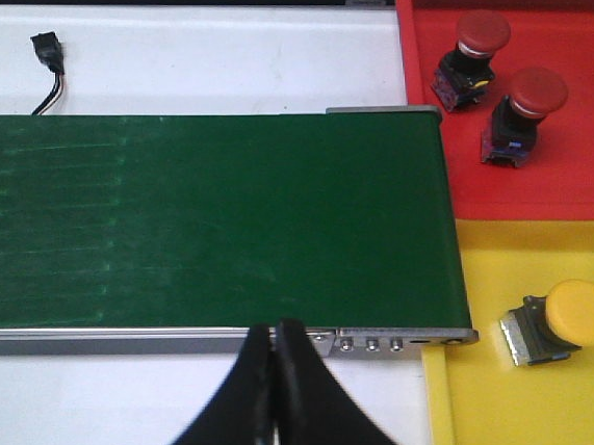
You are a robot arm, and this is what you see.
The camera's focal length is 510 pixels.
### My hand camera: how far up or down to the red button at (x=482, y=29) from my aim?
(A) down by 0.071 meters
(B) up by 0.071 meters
(B)

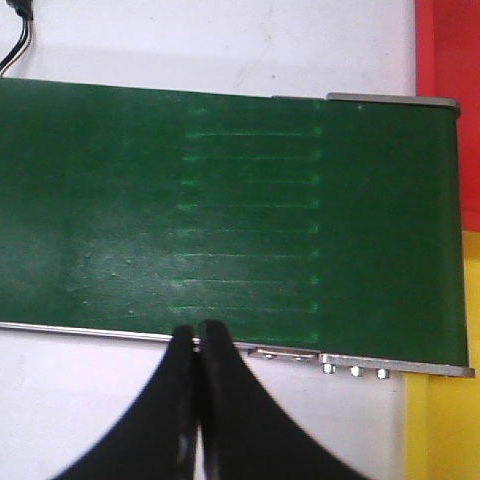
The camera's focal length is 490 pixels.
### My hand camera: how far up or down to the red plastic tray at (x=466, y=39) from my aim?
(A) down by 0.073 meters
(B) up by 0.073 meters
(B)

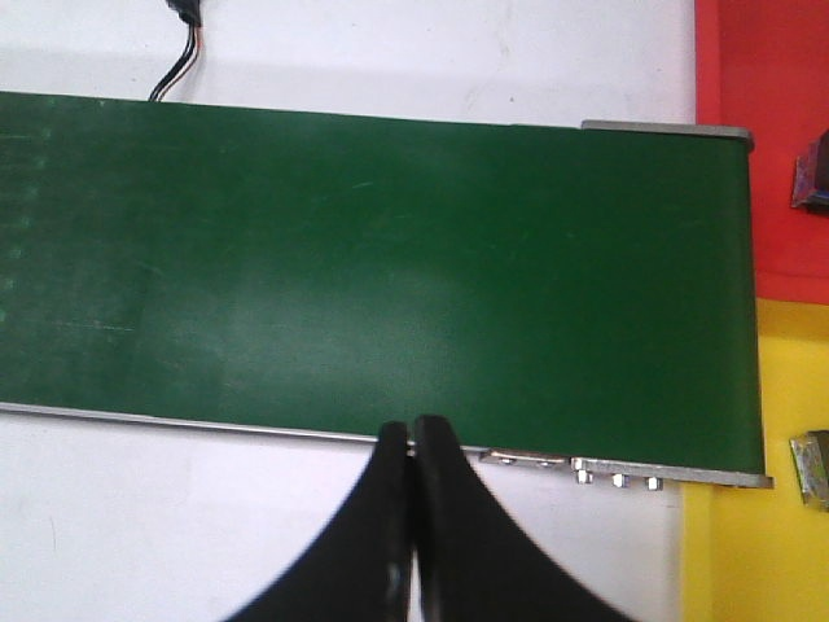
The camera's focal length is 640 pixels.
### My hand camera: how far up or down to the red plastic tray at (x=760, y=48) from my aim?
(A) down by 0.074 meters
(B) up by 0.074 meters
(B)

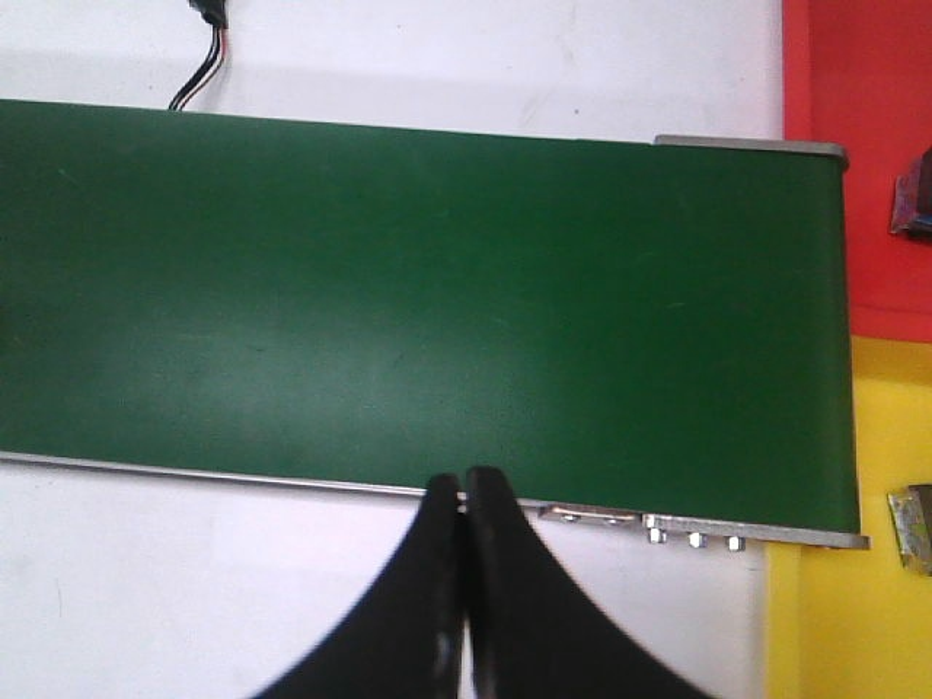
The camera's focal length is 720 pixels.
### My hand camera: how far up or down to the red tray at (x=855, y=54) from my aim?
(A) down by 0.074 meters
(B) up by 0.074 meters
(B)

